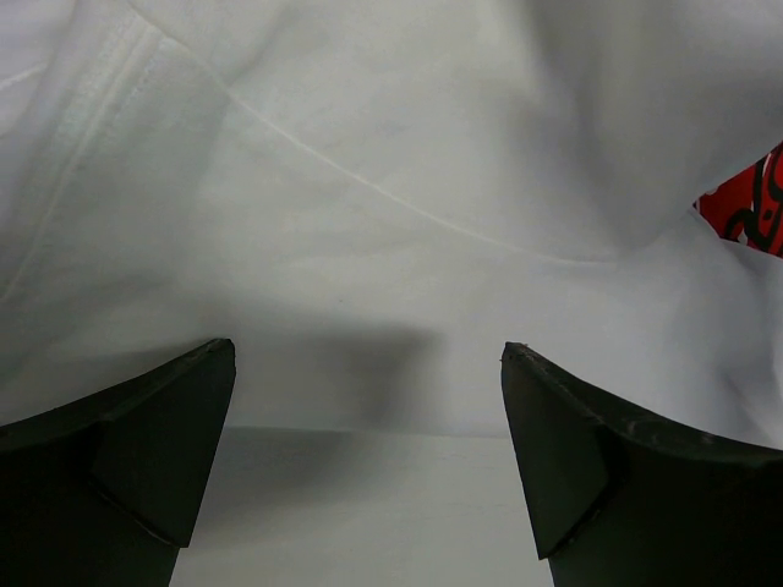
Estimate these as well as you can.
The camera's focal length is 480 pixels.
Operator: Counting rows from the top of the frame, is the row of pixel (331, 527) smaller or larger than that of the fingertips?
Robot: larger
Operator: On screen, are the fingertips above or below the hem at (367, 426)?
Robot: above
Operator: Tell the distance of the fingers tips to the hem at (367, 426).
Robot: 4.8 centimetres
